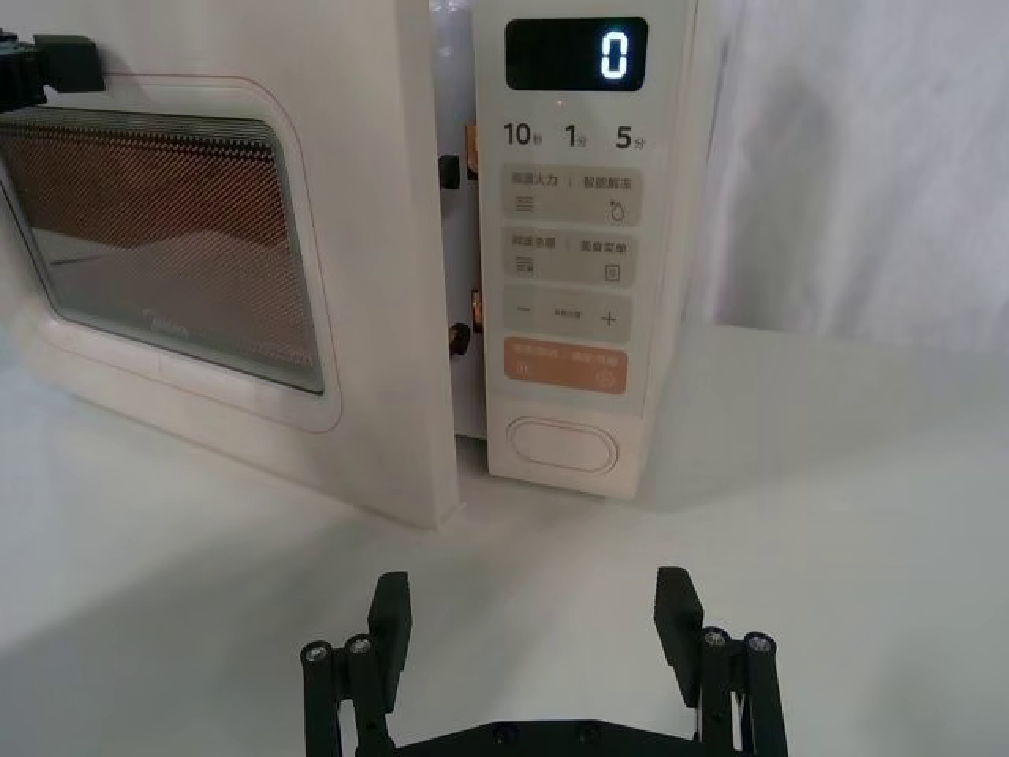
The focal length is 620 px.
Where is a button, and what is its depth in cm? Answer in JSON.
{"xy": [563, 445], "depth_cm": 31.5}
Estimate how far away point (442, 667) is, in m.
0.26
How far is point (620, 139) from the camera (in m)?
0.23
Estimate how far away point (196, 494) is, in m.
0.35
